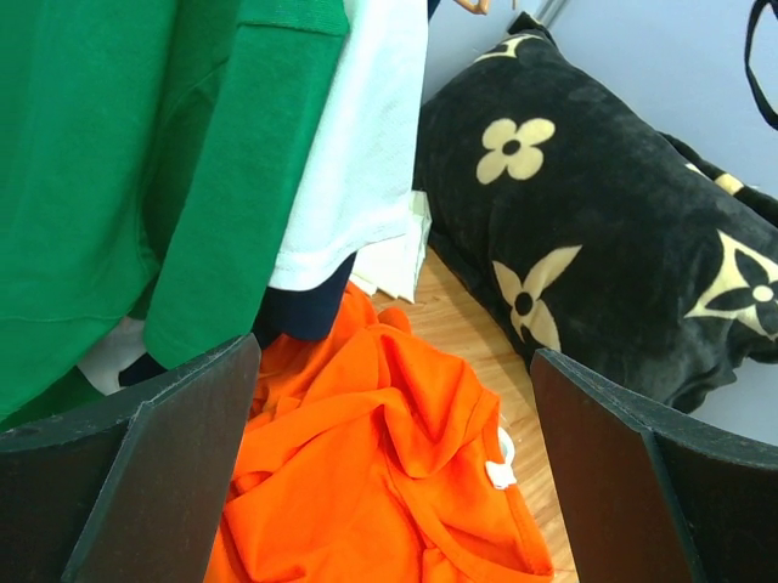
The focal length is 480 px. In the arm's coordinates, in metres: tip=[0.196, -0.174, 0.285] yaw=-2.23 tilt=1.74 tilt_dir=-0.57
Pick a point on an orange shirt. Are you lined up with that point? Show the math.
Orange shirt: pixel (360, 480)
Where the gripper would land, going straight down: (266, 524)
Error right in the picture ~ 0.051 m
Error up in the picture ~ 0.044 m
Picture right, in the arm's axes = (cos(yaw), sin(yaw)) = (cos(-2.23), sin(-2.23)) = (-0.612, -0.790)
Picture up, in the arm's axes = (-sin(yaw), cos(yaw)) = (0.790, -0.612)
Move = error right * picture right + error up * picture up = 0.051 * (-0.612, -0.790) + 0.044 * (0.790, -0.612) = (0.004, -0.067) m
Goal = tip + move = (0.196, -0.174) + (0.004, -0.067) = (0.200, -0.241) m
Distance to move = sqrt(0.004**2 + (-0.067)**2) = 0.067 m
Lined up (within 0.02 m)? 0.067 >= 0.02, so no
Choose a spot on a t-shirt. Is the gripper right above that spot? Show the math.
T-shirt: pixel (163, 145)
Where the gripper would land, going straight down: (266, 524)
Error right in the picture ~ -0.108 m
Error up in the picture ~ 0.100 m
Picture right, in the arm's axes = (cos(yaw), sin(yaw)) = (cos(-2.23), sin(-2.23)) = (-0.612, -0.790)
Picture up, in the arm's axes = (-sin(yaw), cos(yaw)) = (0.790, -0.612)
Move = error right * picture right + error up * picture up = -0.108 * (-0.612, -0.790) + 0.100 * (0.790, -0.612) = (0.145, 0.024) m
Goal = tip + move = (0.196, -0.174) + (0.145, 0.024) = (0.341, -0.150) m
Distance to move = sqrt(0.145**2 + 0.024**2) = 0.147 m
Lined up (within 0.02 m)? 0.147 >= 0.02, so no
